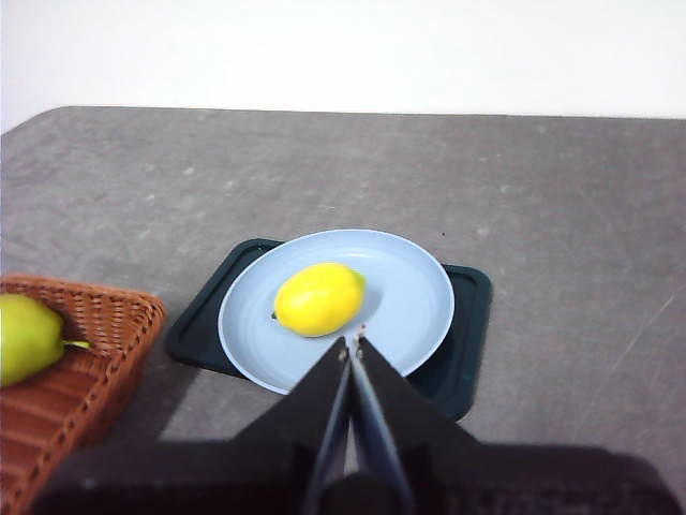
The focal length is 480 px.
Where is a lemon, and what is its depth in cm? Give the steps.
Location: (318, 298)
Edge pixels: (289, 329), (350, 268)
Apparent span = sqrt((350 - 289)**2 + (329 - 268)**2) = 86 px
Real span ~ 7.0 cm
Distance from the camera = focal length * real span / apparent span = 480 * 7.0 / 86 = 39.1 cm
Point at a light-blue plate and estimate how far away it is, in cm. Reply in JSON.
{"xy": [413, 294], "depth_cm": 43.3}
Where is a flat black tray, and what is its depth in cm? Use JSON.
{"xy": [465, 353], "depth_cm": 38.8}
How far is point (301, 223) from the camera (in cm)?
56.3
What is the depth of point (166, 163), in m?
0.71
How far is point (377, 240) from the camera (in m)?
0.48
